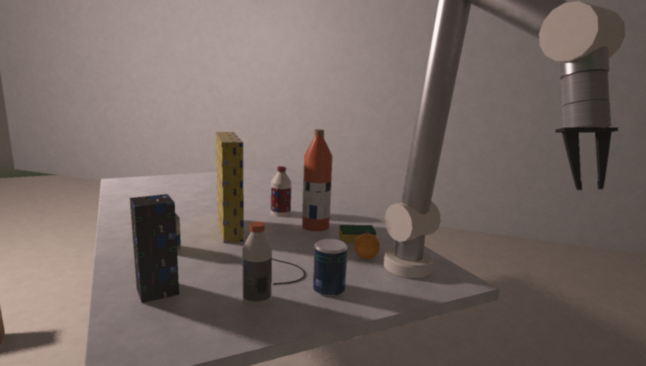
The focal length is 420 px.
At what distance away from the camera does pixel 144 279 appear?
0.870 m

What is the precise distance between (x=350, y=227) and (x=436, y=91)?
1.674 ft

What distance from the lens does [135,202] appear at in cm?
85.3

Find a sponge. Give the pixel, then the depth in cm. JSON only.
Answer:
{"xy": [354, 232], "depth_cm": 123.4}

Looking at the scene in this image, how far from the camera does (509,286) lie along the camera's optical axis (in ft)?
8.628

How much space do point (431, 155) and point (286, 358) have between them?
1.309 meters

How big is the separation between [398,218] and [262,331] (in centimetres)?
42.1

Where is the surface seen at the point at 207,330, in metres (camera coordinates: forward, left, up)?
(0.797, 0.217, -0.278)

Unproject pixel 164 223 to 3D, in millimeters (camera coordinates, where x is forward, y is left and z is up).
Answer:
(864, 324, -82)

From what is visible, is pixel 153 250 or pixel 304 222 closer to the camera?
pixel 153 250

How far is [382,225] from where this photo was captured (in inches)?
55.01

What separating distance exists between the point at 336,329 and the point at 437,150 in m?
0.453

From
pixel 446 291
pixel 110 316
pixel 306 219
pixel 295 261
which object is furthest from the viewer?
pixel 306 219

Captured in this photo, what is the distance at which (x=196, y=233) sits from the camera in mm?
1261

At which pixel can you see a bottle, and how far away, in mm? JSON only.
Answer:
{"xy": [257, 268], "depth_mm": 857}

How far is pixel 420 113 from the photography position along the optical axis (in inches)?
37.55

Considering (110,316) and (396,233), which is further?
(396,233)

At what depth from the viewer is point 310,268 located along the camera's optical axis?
1066mm

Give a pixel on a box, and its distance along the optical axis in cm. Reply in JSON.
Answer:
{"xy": [155, 246], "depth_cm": 86.5}

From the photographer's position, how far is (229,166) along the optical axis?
1.150 m
